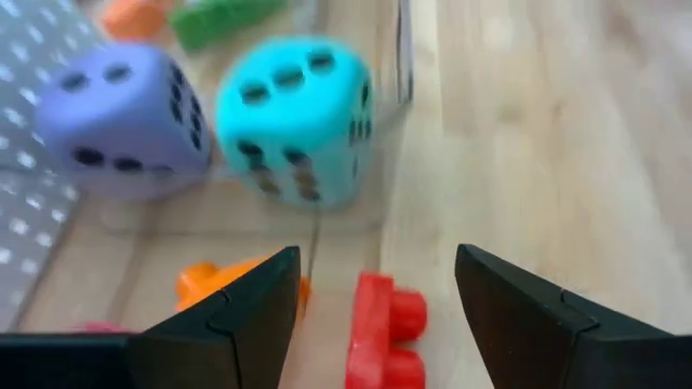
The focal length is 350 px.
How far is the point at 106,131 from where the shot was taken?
0.207 m

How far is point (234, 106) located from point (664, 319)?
266mm

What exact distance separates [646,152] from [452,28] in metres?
0.200

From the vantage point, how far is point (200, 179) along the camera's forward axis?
26.9cm

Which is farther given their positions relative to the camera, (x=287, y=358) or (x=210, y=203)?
(x=210, y=203)

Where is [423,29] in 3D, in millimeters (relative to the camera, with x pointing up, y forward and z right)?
(168, 349, 74)

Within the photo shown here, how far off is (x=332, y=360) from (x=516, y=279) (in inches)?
5.81

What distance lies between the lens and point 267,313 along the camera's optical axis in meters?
0.075

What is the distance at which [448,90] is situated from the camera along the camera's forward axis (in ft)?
0.985

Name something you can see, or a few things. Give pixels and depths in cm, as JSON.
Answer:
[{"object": "red brick", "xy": [385, 331], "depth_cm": 17.3}]

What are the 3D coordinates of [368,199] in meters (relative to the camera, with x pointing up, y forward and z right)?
(-0.001, 0.251, 0.014)

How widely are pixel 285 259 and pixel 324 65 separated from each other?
14.8 centimetres

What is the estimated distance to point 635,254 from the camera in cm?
21.1

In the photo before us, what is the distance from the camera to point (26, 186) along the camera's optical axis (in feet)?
0.766

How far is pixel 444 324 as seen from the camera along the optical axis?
0.201 meters

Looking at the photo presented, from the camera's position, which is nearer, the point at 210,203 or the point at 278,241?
the point at 278,241

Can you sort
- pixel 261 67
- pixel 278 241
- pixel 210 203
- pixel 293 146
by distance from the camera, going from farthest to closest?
1. pixel 210 203
2. pixel 278 241
3. pixel 261 67
4. pixel 293 146

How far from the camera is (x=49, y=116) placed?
8.05 inches
